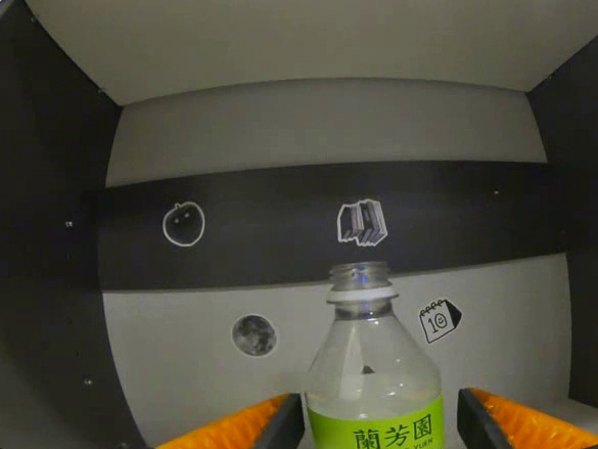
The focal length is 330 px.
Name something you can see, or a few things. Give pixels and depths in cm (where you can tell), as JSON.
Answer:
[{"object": "cabinet", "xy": [30, 205]}, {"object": "bottle", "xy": [378, 440], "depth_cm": 9.9}]

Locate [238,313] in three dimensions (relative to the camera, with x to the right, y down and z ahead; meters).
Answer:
(-0.055, 0.086, 0.274)

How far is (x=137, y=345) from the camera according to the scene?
277mm

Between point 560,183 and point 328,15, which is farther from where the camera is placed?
point 560,183

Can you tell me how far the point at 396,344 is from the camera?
116mm

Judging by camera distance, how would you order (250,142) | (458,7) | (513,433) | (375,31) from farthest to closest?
(250,142) → (375,31) → (458,7) → (513,433)

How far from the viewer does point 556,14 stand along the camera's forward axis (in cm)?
16.3

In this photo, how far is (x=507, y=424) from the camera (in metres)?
0.085

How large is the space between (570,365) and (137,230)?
0.493 m

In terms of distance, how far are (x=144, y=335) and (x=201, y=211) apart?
0.148m

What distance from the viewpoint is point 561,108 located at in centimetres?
24.7

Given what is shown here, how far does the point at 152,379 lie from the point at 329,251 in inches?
9.09

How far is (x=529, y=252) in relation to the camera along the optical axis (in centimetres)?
26.2

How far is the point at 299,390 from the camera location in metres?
0.258

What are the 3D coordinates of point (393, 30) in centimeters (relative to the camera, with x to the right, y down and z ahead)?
(7.1, -19.9, 23.6)

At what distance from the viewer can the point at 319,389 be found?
0.385 feet

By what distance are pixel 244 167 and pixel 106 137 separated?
17.5cm

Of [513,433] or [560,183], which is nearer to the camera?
[513,433]
